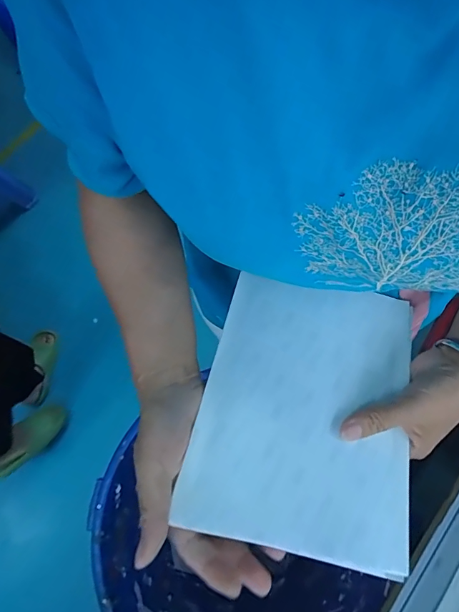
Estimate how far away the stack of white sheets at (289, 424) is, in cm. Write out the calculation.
Endpoints: (289, 283), (289, 553)
True span ≈ 22.5 cm
Span in the image = 553 - 283 = 270 px
Focal length ≈ 400 px
Depth = focal length * true span / span in the image = 400 * 22.5 / 270 = 33.3 cm
